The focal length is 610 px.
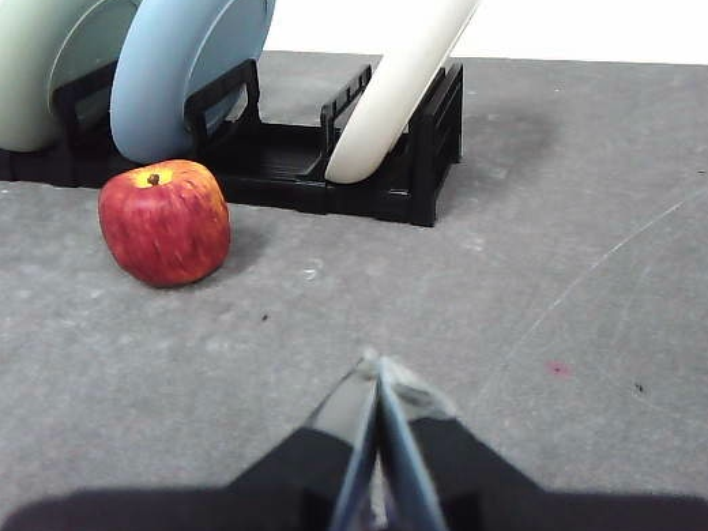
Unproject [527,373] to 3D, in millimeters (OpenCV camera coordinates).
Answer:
(85, 53, 298)

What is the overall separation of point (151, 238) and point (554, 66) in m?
0.53

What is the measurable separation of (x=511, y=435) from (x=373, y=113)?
0.20 meters

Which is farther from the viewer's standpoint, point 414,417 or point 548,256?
point 548,256

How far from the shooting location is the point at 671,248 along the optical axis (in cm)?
37.7

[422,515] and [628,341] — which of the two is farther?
[628,341]

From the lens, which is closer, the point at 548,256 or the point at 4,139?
the point at 548,256

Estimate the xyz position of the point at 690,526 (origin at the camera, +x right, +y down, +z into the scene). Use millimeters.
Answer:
(30, 23, 54)

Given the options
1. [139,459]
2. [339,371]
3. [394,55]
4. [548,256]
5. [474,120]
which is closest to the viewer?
[139,459]

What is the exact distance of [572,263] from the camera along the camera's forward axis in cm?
37.2

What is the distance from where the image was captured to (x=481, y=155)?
510 mm

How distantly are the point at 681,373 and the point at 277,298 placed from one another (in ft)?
0.71

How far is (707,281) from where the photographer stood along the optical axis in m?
0.35

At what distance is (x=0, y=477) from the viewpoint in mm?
267

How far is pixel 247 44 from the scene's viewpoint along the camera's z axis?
48.6 cm

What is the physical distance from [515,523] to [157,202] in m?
0.32

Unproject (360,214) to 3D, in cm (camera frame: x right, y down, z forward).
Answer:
(0.4, -3.6, 43.4)

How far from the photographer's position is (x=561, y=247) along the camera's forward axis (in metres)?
0.39

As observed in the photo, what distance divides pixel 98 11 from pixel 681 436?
17.75 inches

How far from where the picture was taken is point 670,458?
253 mm

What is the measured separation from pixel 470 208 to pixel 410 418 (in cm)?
34.9

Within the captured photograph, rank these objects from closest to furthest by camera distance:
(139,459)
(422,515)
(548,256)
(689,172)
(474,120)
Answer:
(422,515)
(139,459)
(548,256)
(689,172)
(474,120)

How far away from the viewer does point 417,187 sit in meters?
0.41
